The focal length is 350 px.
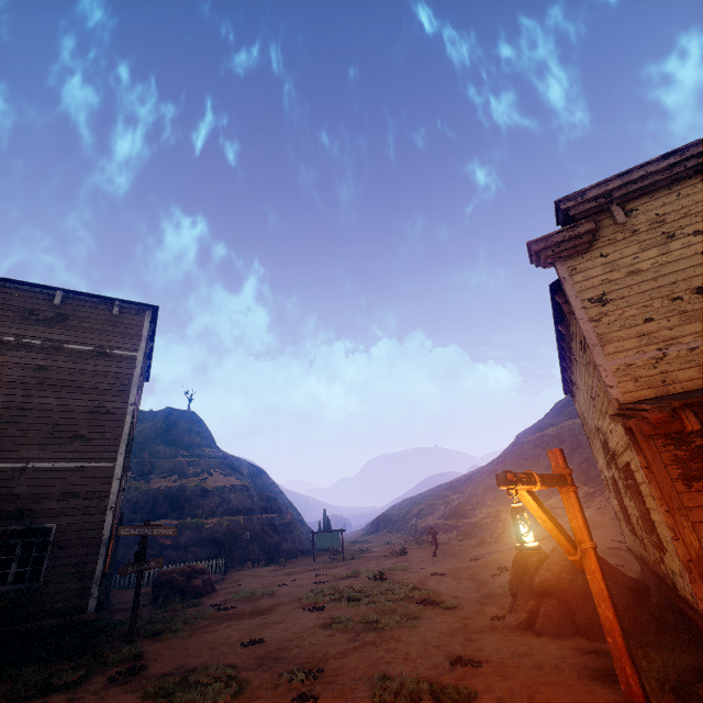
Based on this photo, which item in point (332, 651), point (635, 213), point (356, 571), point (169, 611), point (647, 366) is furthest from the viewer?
point (356, 571)

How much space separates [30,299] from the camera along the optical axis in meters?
12.3

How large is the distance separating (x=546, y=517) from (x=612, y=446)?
238 inches

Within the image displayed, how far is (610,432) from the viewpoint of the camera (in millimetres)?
8250

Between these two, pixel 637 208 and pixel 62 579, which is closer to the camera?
pixel 637 208

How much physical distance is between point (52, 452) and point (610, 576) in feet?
52.2

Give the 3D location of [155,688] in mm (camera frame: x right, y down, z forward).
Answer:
(-3911, 6716, 7012)

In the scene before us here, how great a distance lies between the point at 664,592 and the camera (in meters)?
9.08

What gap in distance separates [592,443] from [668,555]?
25.7 feet

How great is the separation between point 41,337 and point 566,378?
1921 centimetres

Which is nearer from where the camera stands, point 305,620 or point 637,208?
point 637,208

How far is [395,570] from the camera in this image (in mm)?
19516

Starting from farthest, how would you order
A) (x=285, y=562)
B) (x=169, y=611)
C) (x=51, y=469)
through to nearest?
1. (x=285, y=562)
2. (x=169, y=611)
3. (x=51, y=469)

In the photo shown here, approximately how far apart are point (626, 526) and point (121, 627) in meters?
16.6

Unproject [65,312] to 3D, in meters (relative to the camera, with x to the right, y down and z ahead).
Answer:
(-10.30, -1.40, 12.65)

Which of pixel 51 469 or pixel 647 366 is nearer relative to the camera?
pixel 647 366

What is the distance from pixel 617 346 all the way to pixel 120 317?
15.6 metres

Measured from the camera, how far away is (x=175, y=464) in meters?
40.6

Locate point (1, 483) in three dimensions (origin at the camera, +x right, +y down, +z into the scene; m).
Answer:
(-9.98, 3.78, 10.03)

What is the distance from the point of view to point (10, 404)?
1085cm

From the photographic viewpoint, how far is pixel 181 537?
85.8 ft

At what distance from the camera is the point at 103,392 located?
1220 cm

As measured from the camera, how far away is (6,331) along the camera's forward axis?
11578mm
